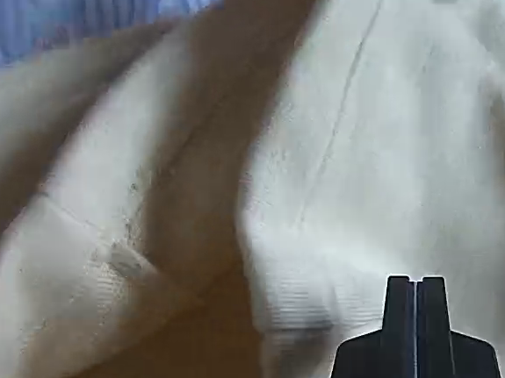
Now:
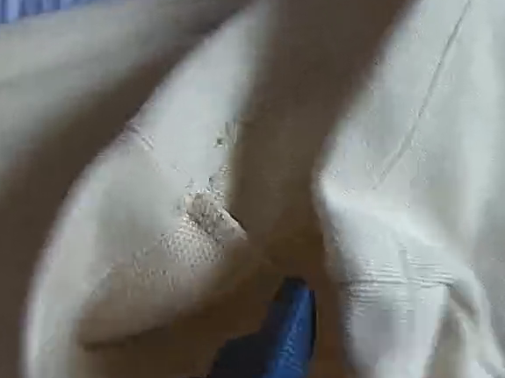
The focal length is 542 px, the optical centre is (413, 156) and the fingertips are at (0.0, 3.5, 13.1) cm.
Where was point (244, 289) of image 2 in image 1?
[173, 326]
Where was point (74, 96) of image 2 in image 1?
[1, 157]
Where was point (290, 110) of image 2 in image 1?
[201, 148]
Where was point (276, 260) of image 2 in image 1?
[203, 296]
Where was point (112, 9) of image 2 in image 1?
[34, 64]
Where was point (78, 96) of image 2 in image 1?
[4, 155]
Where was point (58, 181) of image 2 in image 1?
out of view
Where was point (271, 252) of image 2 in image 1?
[197, 288]
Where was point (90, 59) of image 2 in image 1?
[12, 118]
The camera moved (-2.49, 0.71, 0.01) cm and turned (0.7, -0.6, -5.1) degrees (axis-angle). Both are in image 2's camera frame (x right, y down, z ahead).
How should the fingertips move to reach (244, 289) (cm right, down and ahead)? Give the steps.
In image 1: (173, 326)
Lens distortion: too large to triangulate
Depth ≈ 12.8 cm
Right of the camera ≈ -4.2 cm
Down from the camera ≈ 3.3 cm
From the fingertips = (right, down, depth) − fingertips = (-4.2, 3.3, 12.8) − (0.0, 3.5, 13.1) = (-4.2, -0.2, -0.3) cm
Is that point where the fingertips would close? maybe
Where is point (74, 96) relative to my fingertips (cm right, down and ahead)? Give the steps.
In image 1: (1, 157)
Lens distortion: too large to triangulate
Depth ≈ 12.6 cm
Right of the camera ≈ -9.3 cm
Down from the camera ≈ -1.6 cm
From the fingertips = (right, down, depth) − fingertips = (-9.3, -1.6, 12.6) − (0.0, 3.5, 13.1) = (-9.3, -5.1, -0.5) cm
Is that point where the fingertips would close? no
